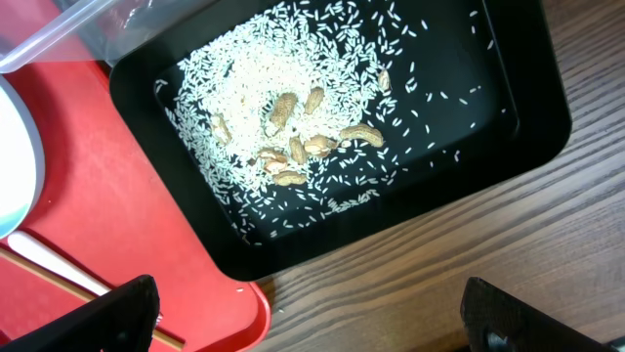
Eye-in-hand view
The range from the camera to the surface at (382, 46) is 0.228 meters.
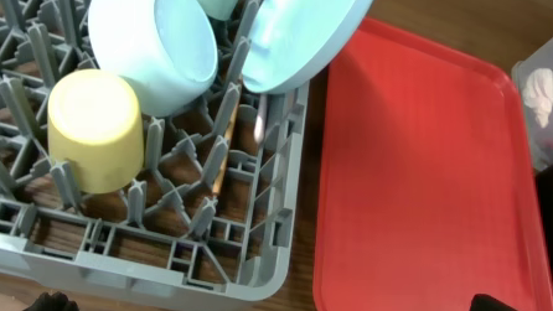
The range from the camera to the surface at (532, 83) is 0.585 meters.
